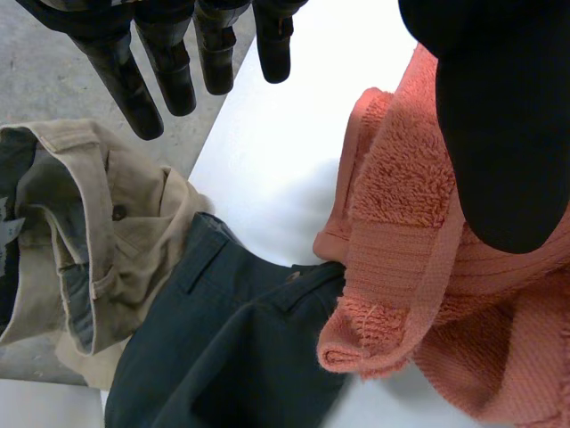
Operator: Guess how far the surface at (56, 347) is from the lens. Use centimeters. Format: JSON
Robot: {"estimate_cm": 50}
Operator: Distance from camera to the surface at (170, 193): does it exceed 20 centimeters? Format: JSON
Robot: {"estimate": true}
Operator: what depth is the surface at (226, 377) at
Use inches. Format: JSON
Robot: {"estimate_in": 6}
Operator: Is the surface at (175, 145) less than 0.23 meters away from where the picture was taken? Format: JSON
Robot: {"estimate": false}
